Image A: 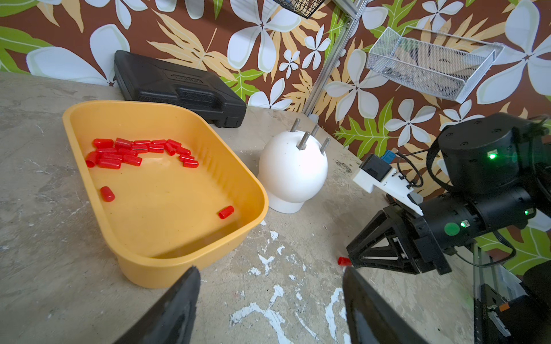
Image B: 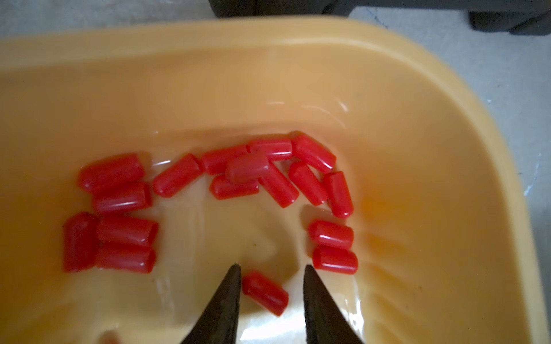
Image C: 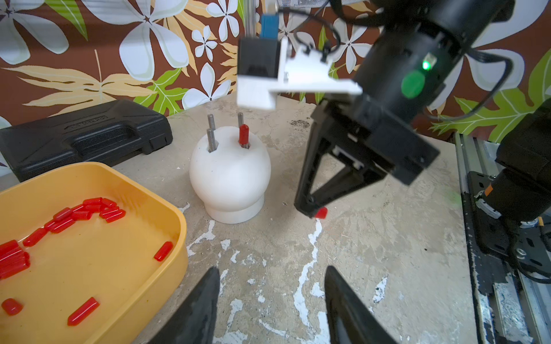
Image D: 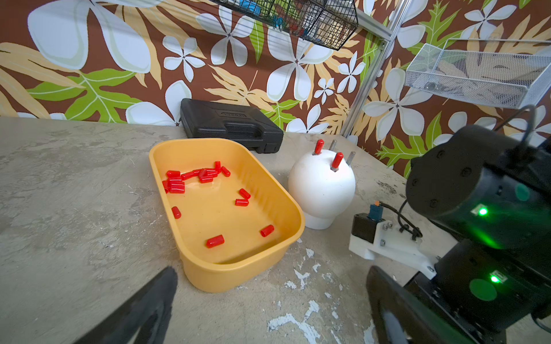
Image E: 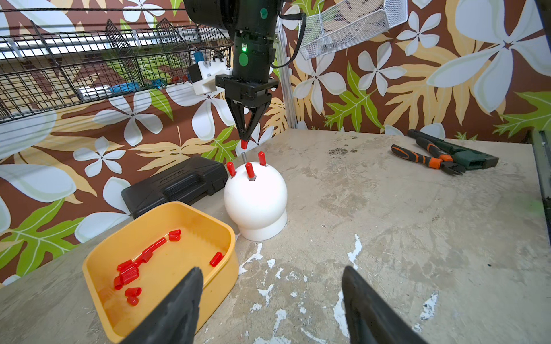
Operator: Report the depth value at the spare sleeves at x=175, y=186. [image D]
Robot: Roughly 0.318 metres.
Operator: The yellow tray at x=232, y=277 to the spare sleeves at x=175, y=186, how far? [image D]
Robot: Looks like 0.188 metres.
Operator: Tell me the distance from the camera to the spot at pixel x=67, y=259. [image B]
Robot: Its depth is about 0.081 metres.
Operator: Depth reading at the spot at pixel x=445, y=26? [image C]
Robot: Its depth is about 0.117 metres.
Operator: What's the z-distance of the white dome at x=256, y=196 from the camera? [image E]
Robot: Estimated at 0.308 metres.
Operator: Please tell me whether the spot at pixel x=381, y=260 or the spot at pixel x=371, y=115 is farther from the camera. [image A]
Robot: The spot at pixel x=371, y=115, I'd say.
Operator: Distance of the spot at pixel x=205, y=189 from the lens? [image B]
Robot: 0.096 metres from the camera.
